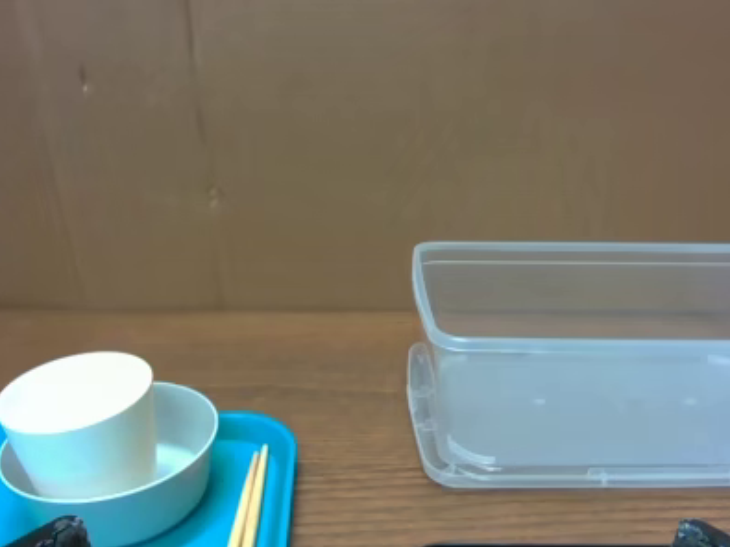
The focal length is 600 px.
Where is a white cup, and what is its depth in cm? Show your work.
Position in the image: (73, 409)
Edge pixels: (71, 357), (80, 497)
Span in pixels = sqrt((80 - 71)^2 + (497 - 357)^2) = 140 px
Real span ≈ 7.9 cm
Distance = focal length * real span / span in pixels = 600 * 7.9 / 140 = 33.9 cm
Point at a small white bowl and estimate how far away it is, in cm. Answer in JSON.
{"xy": [130, 516], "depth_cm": 32.2}
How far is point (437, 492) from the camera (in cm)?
38.2
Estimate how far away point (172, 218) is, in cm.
59.9
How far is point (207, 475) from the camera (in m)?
0.368
